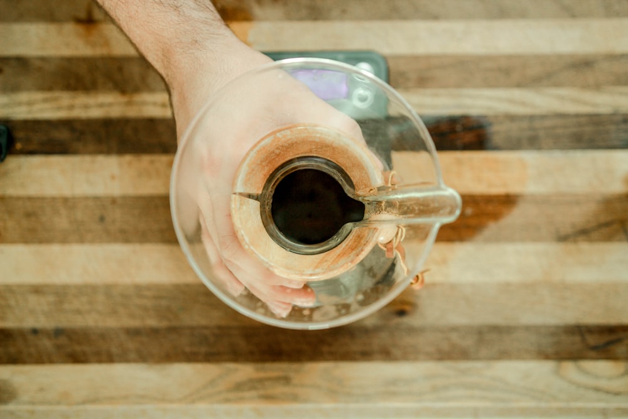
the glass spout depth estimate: 26cm
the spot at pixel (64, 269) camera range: 44cm
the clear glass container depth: 30cm
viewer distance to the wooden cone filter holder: 30cm
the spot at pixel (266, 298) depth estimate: 29cm
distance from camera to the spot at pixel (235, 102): 30cm
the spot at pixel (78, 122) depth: 44cm
